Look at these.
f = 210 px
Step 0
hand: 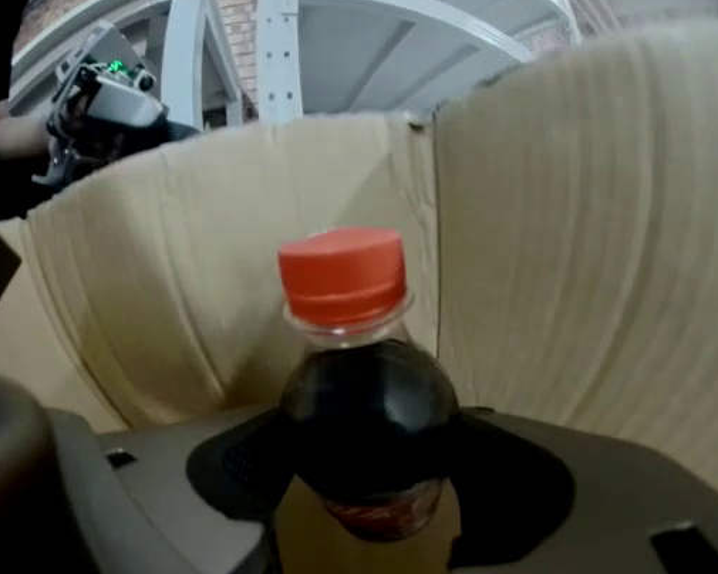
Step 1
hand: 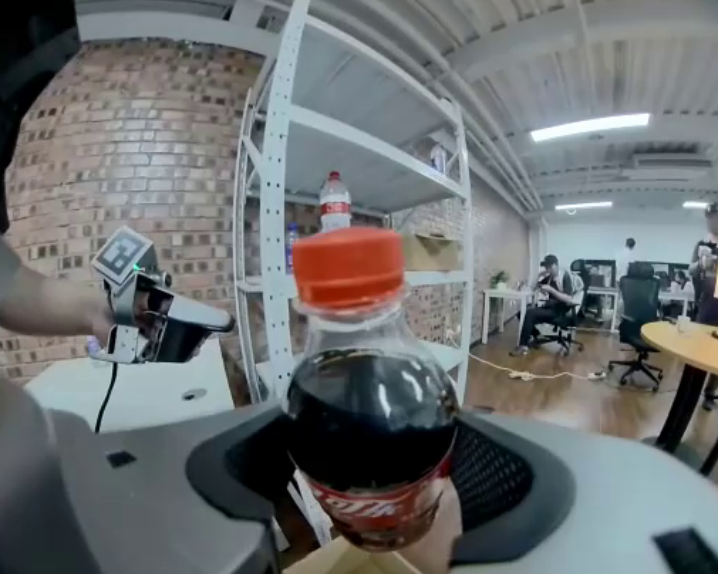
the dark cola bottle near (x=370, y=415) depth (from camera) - 6.7 cm
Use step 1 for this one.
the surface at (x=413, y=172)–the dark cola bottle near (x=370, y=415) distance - 83.2 cm
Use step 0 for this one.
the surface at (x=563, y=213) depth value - 6.3 cm
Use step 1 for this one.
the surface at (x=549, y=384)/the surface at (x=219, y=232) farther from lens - The surface at (x=549, y=384)
